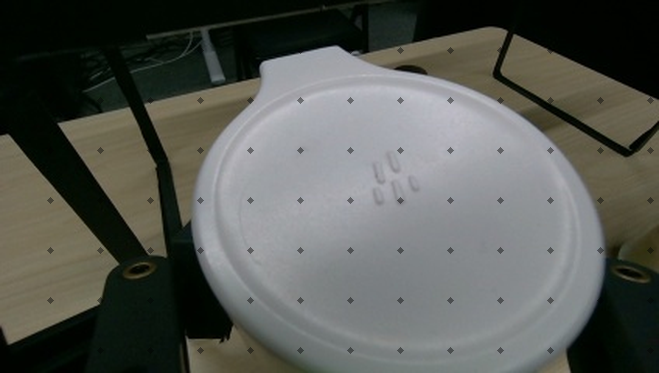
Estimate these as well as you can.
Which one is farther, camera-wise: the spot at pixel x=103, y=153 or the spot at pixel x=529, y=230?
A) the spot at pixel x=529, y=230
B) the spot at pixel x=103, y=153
B

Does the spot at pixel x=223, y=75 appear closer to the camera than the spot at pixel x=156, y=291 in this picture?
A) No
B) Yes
A

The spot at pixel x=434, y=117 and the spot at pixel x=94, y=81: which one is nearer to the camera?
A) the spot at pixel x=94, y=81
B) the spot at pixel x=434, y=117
B

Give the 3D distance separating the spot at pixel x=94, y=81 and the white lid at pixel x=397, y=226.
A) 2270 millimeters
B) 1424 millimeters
A

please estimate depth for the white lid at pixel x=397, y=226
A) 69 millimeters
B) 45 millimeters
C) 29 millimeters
A

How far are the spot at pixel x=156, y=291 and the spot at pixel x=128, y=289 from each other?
6 millimeters

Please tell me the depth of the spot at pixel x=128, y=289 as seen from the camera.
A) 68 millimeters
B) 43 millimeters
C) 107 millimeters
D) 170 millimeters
A

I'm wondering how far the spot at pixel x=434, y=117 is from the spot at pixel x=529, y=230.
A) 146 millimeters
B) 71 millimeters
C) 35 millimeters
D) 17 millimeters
C

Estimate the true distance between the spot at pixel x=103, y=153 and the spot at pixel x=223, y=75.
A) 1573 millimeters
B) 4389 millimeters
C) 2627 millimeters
A

